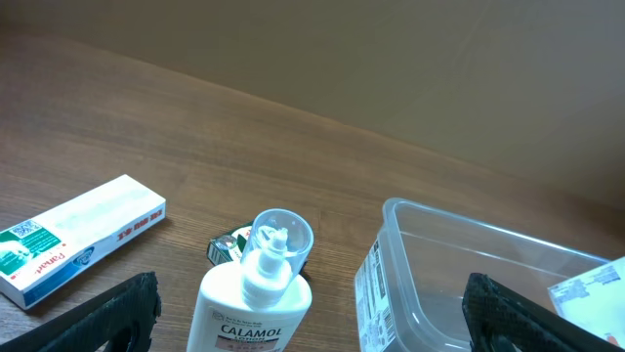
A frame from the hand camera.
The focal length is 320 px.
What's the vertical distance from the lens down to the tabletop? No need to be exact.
10in.

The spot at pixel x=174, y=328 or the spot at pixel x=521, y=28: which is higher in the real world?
The spot at pixel x=521, y=28.

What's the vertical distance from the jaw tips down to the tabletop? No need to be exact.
7in.

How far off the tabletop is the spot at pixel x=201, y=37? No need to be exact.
3in.

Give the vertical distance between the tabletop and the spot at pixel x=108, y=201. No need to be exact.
1in.

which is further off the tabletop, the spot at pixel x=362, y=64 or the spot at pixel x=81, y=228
The spot at pixel x=362, y=64.

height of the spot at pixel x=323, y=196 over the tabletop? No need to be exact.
0in.

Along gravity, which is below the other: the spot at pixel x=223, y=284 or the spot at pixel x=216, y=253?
The spot at pixel x=216, y=253.

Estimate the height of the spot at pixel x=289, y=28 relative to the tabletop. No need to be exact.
5in.

